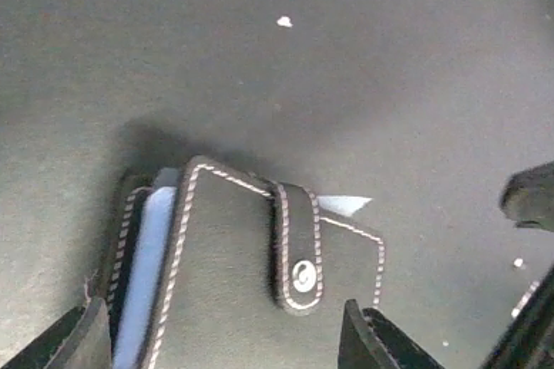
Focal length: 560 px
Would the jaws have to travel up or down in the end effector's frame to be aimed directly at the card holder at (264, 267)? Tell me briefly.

Shift down.

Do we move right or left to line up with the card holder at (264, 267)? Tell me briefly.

Right, judging by the image.

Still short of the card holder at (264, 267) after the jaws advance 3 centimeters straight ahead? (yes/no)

yes

